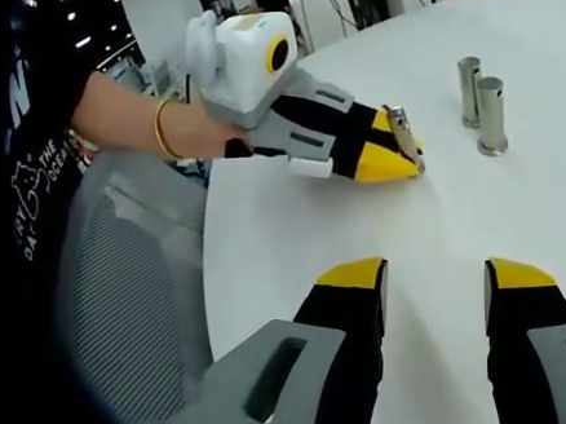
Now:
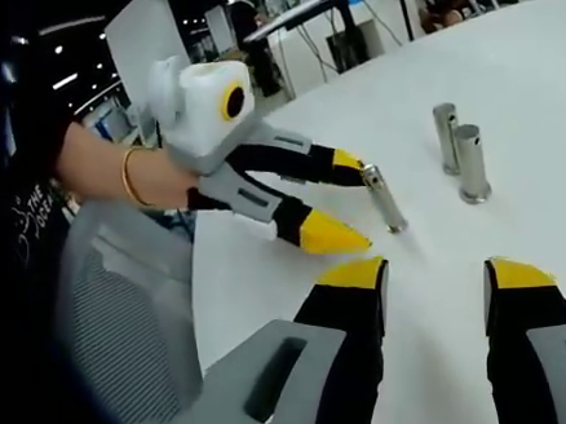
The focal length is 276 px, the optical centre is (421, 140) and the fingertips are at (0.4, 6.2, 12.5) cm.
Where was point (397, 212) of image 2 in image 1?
[417, 156]
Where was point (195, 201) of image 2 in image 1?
[233, 151]
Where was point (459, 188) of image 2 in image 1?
[477, 139]
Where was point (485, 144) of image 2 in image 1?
[504, 101]
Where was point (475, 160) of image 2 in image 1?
[496, 113]
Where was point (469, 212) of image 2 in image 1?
[486, 163]
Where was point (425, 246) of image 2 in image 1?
[442, 192]
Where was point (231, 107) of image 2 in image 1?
[276, 60]
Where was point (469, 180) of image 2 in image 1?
[488, 132]
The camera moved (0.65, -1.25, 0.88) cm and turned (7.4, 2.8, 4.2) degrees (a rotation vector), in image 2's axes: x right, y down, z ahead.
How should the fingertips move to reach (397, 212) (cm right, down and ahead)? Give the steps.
Same point in image 1: (417, 156)
Lens distortion: too large to triangulate
Depth by eye: about 20.7 cm
Right of the camera: about -1.8 cm
Down from the camera: about 5.6 cm
From the fingertips = (right, down, depth) - fingertips = (-1.8, 5.6, 20.7) - (0.4, 6.2, 12.5) = (-2.2, -0.6, 8.2) cm
Is that point where the fingertips would close? no
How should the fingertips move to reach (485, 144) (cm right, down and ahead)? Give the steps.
Same point in image 1: (504, 101)
Lens distortion: too large to triangulate
Depth by eye: about 27.6 cm
Right of the camera: about 6.6 cm
Down from the camera: about 0.4 cm
From the fingertips = (right, down, depth) - fingertips = (6.6, 0.4, 27.6) - (0.4, 6.2, 12.5) = (6.2, -5.8, 15.1) cm
Is that point where the fingertips would close? no
